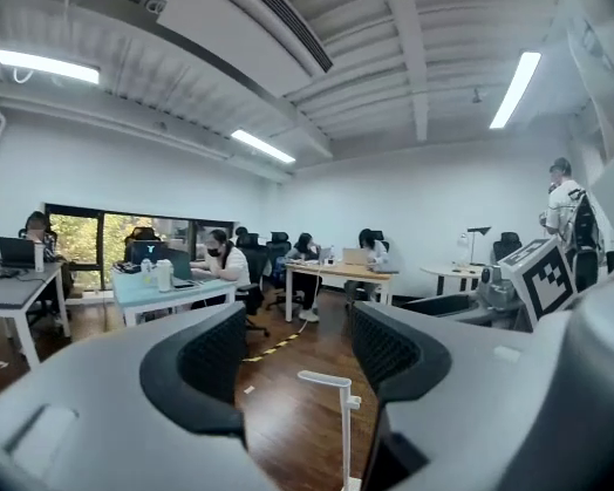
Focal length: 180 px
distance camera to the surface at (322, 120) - 237.4 cm
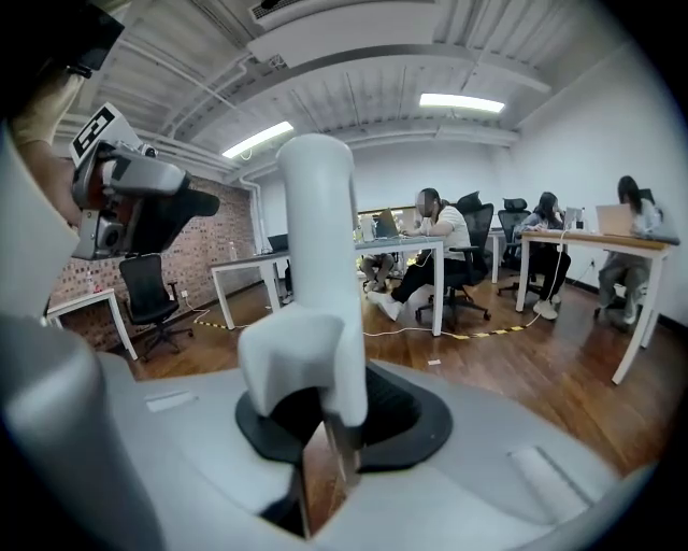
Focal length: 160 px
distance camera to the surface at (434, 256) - 102.8 cm
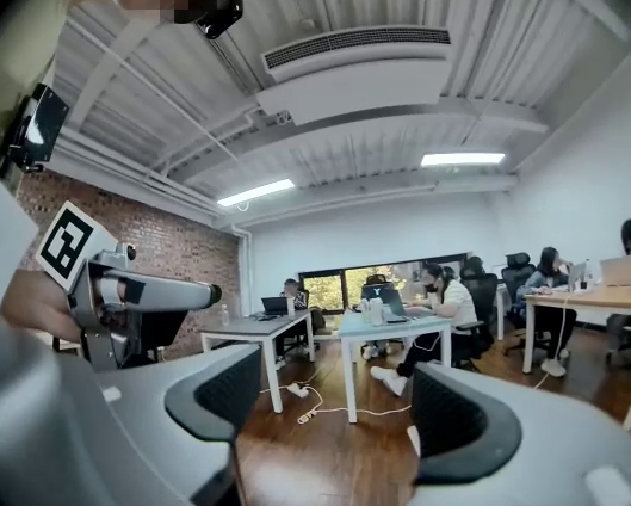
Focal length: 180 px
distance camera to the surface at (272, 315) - 210.4 cm
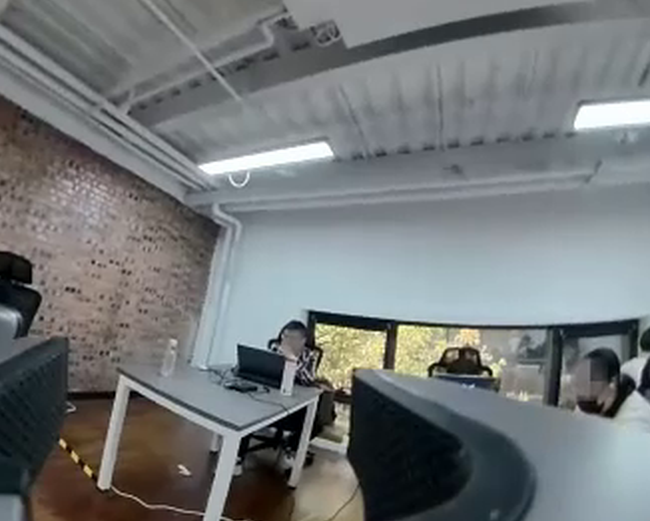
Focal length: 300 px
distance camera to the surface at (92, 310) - 220.8 cm
